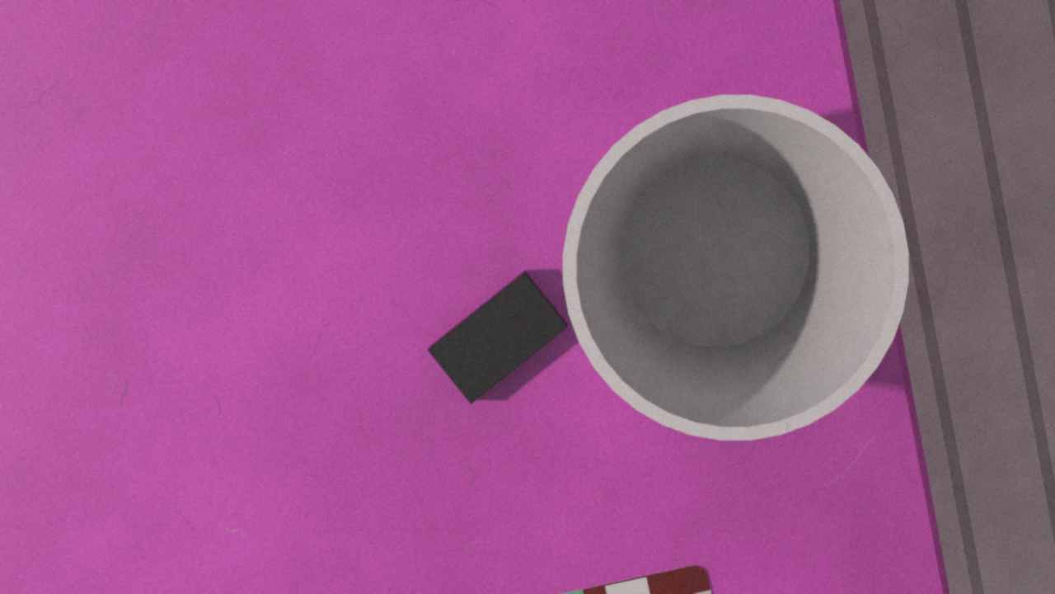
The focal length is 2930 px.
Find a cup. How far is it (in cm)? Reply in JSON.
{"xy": [735, 267], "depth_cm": 73.6}
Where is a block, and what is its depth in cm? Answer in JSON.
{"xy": [498, 337], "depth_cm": 73.0}
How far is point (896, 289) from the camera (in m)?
0.651
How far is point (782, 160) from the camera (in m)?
0.707
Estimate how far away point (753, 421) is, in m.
0.657
